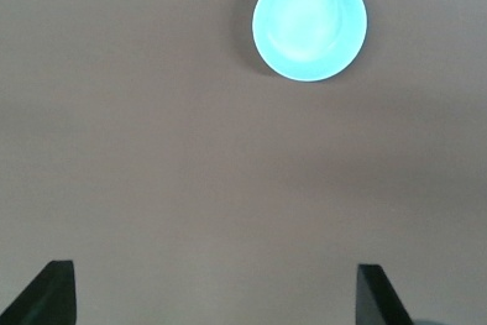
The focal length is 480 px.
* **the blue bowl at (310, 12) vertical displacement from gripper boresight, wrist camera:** up 114 mm
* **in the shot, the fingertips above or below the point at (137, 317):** above
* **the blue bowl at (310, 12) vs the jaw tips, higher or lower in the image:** higher
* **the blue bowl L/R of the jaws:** right
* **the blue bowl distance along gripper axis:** 388 mm
